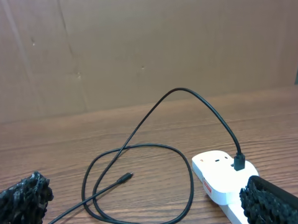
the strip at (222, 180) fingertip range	19.5 cm
